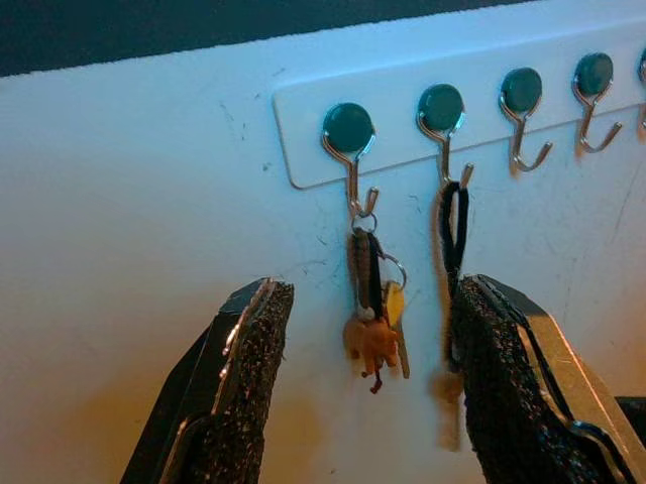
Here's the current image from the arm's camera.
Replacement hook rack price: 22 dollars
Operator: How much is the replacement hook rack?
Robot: 22 dollars
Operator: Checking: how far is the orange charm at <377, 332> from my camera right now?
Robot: roughly 17.4 centimetres
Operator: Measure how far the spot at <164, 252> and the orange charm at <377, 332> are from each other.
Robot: roughly 9.2 centimetres
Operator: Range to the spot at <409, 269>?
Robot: roughly 18.8 centimetres
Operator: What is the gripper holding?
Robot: Nothing that can be seen
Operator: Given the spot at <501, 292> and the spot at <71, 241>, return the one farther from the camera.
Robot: the spot at <71, 241>
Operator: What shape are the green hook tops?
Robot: Round
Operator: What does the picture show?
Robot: A gripper with two dark, rough-padded fingers is open in front of a white surface with a row of metal hooks, one of which holds a bunch of keys with an orange charm.
